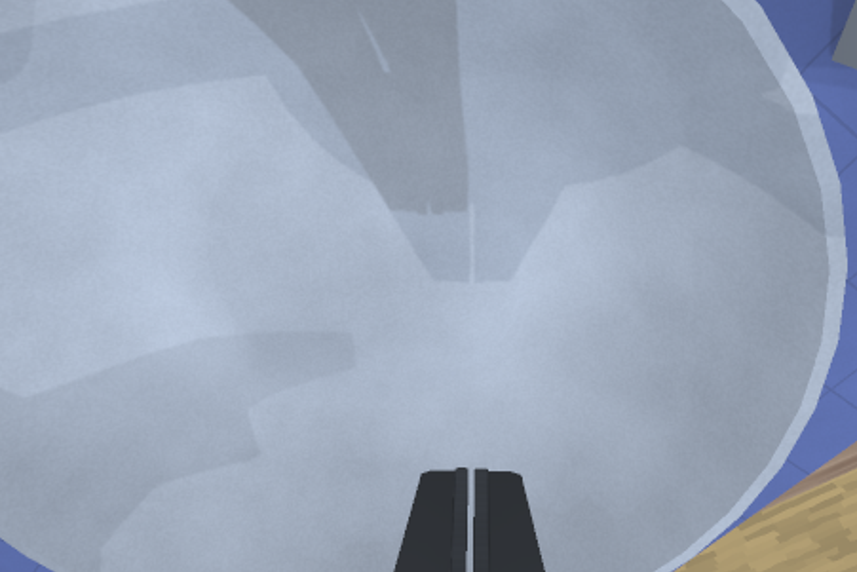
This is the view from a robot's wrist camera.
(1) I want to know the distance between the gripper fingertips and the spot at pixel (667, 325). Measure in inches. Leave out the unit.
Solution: 2.3
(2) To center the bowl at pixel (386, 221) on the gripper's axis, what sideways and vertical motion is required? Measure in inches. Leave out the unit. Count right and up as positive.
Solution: -0.8, 1.2
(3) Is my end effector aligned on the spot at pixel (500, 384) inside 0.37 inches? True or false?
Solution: False
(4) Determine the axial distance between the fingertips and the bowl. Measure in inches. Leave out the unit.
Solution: 2.0
